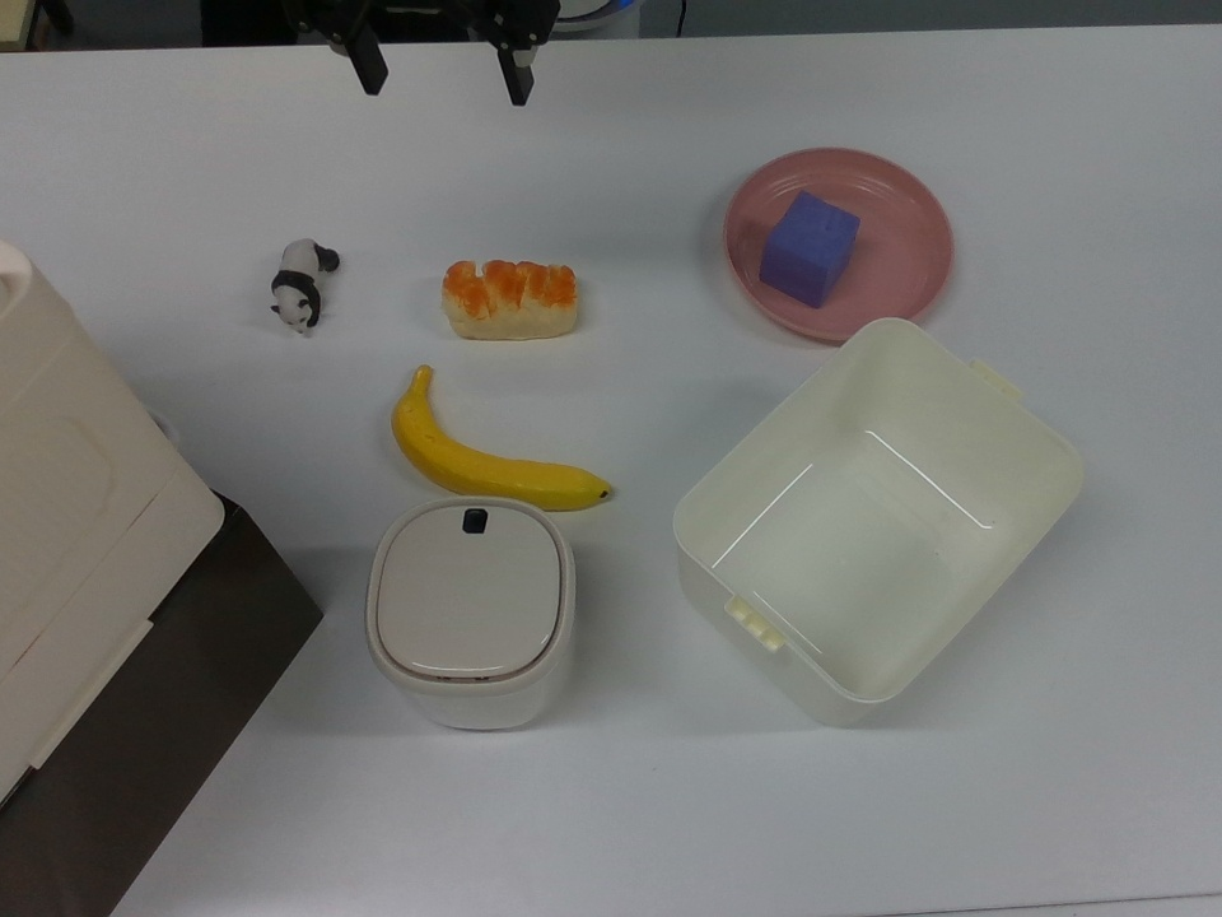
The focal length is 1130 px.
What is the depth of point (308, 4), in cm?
61.6
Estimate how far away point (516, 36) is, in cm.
60.3
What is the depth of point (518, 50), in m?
0.61
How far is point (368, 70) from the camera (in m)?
0.65
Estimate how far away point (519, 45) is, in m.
0.61
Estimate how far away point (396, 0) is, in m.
0.60
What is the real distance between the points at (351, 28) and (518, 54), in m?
0.09
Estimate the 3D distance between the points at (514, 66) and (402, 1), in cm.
6.6
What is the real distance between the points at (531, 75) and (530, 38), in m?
0.04
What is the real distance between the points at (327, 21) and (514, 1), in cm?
12.1
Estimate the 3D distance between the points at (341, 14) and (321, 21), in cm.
2.8
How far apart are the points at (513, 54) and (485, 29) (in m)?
0.02
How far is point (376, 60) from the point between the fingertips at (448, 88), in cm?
4.5
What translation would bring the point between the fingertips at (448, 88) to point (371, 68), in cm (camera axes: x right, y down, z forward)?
-4.4, -1.1, -0.3
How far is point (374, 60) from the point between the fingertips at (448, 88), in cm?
4.6
